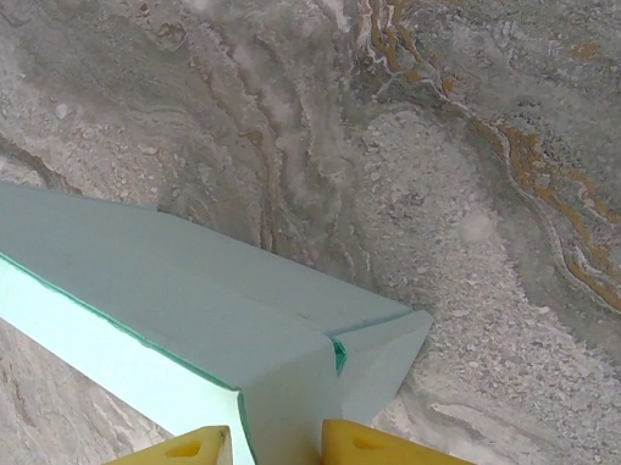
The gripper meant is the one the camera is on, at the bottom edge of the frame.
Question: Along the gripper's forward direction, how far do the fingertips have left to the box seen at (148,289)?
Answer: 3.0 cm

